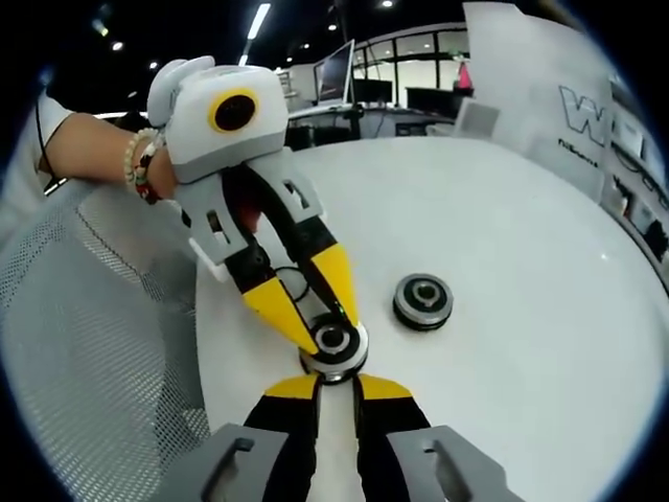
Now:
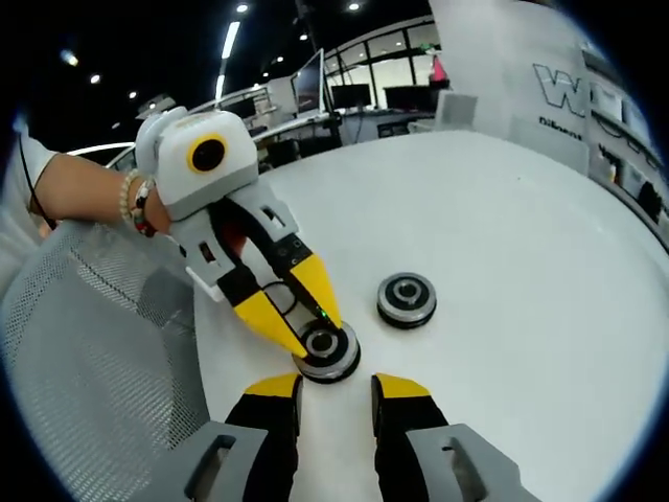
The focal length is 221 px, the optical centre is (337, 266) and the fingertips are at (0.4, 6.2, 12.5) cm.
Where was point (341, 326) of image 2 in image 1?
[357, 323]
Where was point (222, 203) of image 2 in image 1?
[238, 170]
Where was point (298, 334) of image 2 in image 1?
[309, 327]
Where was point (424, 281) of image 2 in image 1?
[443, 285]
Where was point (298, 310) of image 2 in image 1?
[309, 299]
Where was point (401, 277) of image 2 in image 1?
[421, 278]
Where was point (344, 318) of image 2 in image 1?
[360, 315]
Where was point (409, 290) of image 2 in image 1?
[427, 291]
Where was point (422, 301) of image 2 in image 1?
[440, 305]
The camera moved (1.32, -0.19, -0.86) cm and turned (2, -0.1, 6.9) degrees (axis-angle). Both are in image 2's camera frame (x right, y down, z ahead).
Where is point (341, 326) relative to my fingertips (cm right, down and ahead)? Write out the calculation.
Match in image 1: (357, 323)
Lens distortion: small
Without the rotation = (357, 323) rotated by (-2, 0.1, -6.9) degrees = (365, 328)
Disparity in x = 365 - 341 = 24 px
Pixels from centre = 365 - 337 = 28 px
Depth = (focal length * move right - pixels from centre * move ahead) / disparity = (221 * 1.32 - 28 * (-0.86)) / 24 = (291.72 - (-24.08)) / 24 = 315.8 / 24 = 13.2 cm
Right of the camera = (x - centre x) * depth / focal length = (341 - 337) * 13.2 / 221 = 0.2 cm
Down from the camera = (y - centre y) * depth / focal length = (326 - 266) * 13.2 / 221 = 3.6 cm
From the fingertips = (right, down, depth) - fingertips = (0.2, 3.6, 13.2) - (0.4, 6.2, 12.5) = (-0.2, -2.6, 0.7) cm
Between the fingers? no
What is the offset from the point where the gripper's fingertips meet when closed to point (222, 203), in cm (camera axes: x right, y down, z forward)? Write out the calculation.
Match in image 1: (238, 170)
Lens distortion: too large to triangulate
Depth by eye: about 13.8 cm
Right of the camera: about -8.2 cm
Down from the camera: about -4.5 cm
From the fingertips = (right, down, depth) - fingertips = (-8.2, -4.5, 13.8) - (0.4, 6.2, 12.5) = (-8.6, -10.7, 1.3) cm
Between the fingers? no
